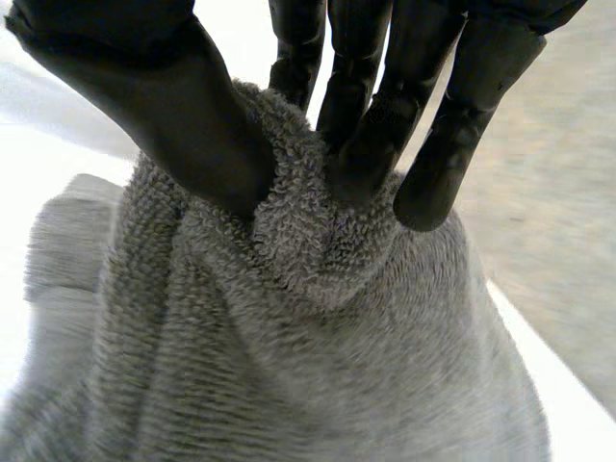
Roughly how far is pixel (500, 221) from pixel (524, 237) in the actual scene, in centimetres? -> 5cm.
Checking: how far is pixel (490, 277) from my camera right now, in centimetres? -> 62cm.
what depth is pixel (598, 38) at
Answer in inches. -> 23in.
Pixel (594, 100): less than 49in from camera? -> Yep.
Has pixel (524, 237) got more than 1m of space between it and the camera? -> Nope.
